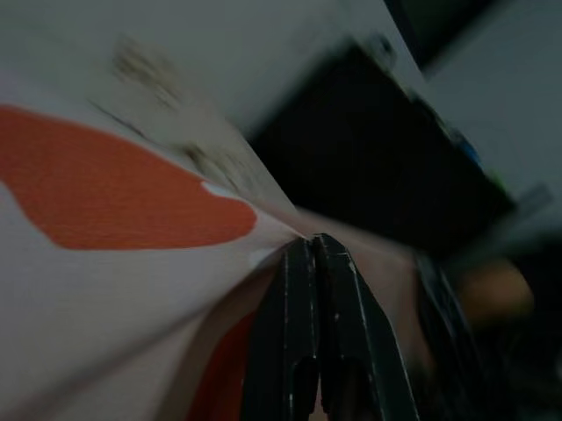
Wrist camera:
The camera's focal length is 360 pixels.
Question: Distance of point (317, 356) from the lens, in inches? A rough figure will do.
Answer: 3 inches

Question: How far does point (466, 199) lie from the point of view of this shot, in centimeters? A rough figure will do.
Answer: 91 centimeters

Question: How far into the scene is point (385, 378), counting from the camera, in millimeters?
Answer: 61 millimeters

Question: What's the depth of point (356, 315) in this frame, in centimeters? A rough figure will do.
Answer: 7 centimeters

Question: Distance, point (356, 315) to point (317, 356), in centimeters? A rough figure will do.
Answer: 1 centimeter

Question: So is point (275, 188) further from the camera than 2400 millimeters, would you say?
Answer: no

